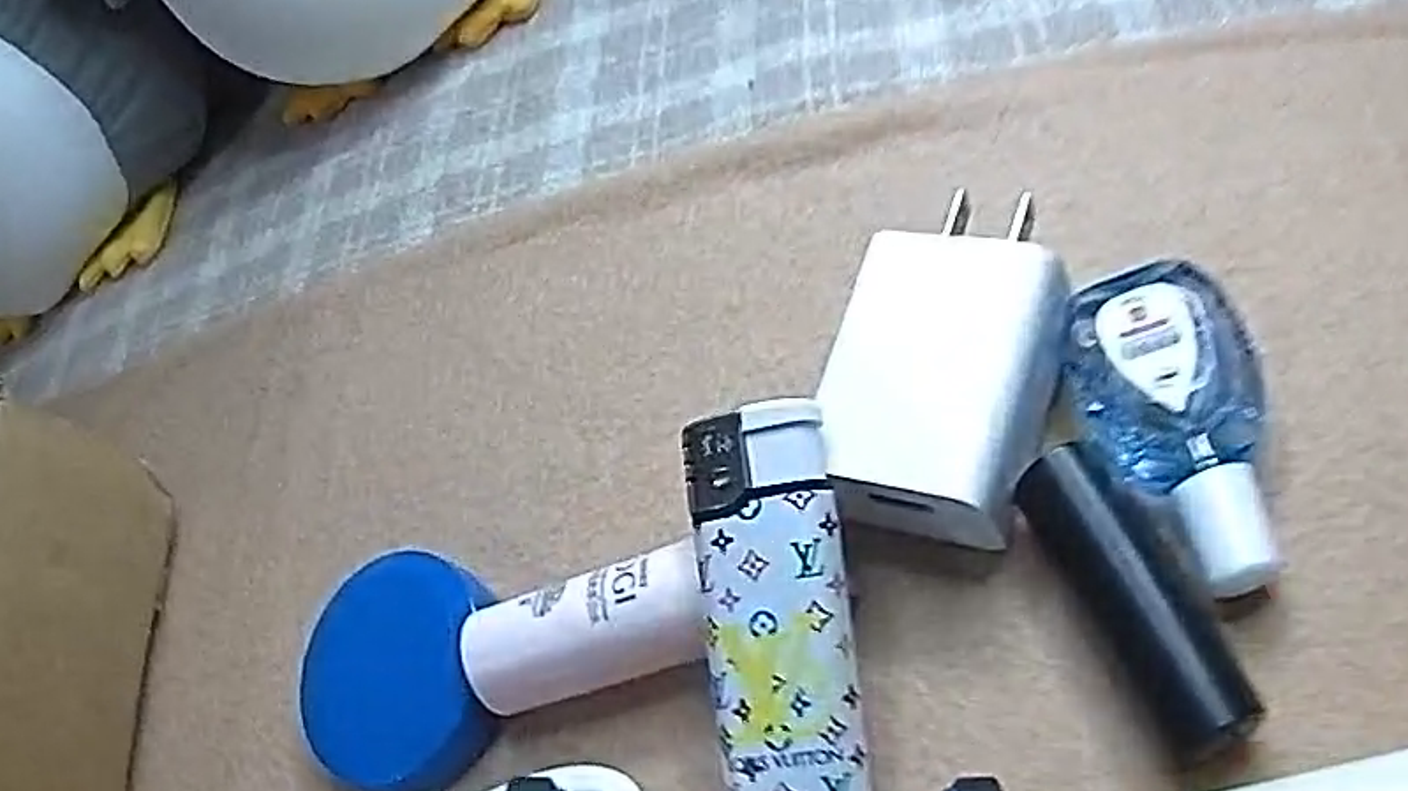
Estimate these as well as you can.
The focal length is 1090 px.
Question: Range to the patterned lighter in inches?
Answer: Somewhere near 6.6 inches.

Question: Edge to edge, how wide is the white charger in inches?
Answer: 1.5 inches

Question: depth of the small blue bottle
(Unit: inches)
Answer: It's 6.3 inches away.

